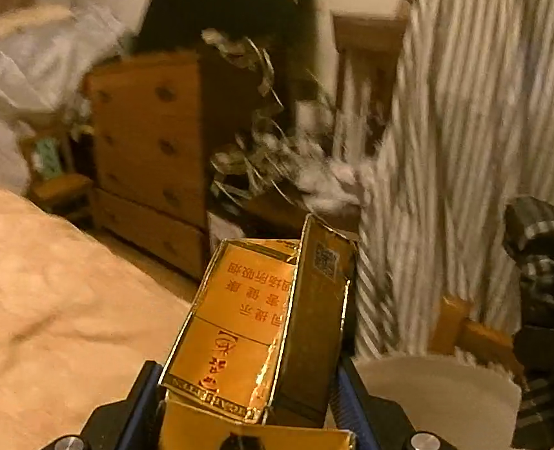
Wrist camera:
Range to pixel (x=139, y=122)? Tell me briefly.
Roughly 1371 millimeters from the viewpoint.
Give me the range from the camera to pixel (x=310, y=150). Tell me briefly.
Depth: 1125 millimeters.
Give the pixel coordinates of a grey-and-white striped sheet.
(x=536, y=73)
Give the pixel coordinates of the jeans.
No jeans in view, so I can't say.
